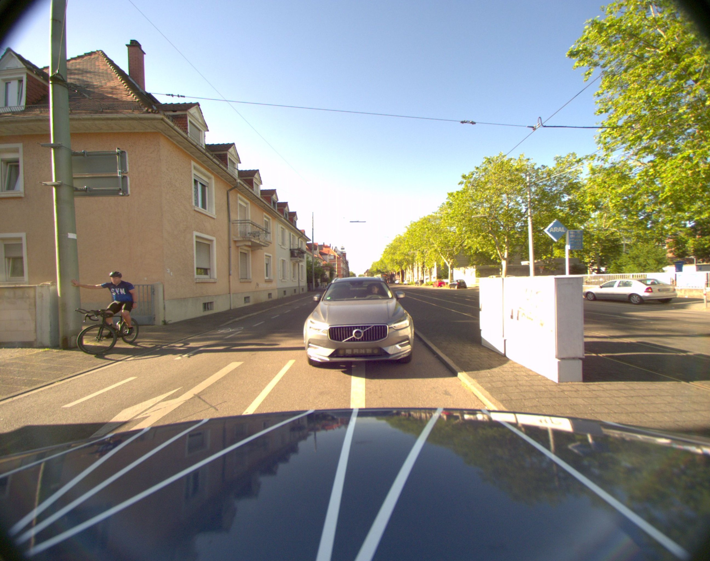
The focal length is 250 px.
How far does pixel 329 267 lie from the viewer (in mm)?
61455

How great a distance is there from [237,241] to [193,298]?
15.3ft

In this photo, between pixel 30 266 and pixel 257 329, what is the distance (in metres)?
8.73

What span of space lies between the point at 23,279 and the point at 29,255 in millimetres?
924

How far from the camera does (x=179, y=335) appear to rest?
8.40 metres

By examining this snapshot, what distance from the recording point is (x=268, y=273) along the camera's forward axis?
821 inches

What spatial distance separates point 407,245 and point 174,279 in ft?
194

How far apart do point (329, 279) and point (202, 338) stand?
170 ft

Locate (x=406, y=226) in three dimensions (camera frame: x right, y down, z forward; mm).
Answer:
(12247, -13888, 60809)

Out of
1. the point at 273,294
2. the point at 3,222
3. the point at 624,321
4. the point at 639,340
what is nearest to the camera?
the point at 639,340

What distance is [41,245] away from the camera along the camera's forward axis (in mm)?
9240

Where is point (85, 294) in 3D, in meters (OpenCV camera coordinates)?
(-6.62, 0.27, 6.08)

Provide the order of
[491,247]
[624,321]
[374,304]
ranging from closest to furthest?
[374,304]
[624,321]
[491,247]

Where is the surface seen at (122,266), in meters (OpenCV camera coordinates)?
(-8.67, -0.64, 9.22)

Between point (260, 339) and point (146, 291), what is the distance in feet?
17.3

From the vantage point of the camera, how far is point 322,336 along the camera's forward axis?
387 centimetres

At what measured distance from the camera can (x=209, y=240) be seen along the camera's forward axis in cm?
1218

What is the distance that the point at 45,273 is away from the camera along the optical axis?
9260 millimetres

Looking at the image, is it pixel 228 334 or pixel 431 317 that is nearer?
pixel 228 334

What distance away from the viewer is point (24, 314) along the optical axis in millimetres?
5801

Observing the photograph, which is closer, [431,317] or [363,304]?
[363,304]

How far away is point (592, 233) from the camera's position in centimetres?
4190

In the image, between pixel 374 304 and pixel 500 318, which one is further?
pixel 374 304
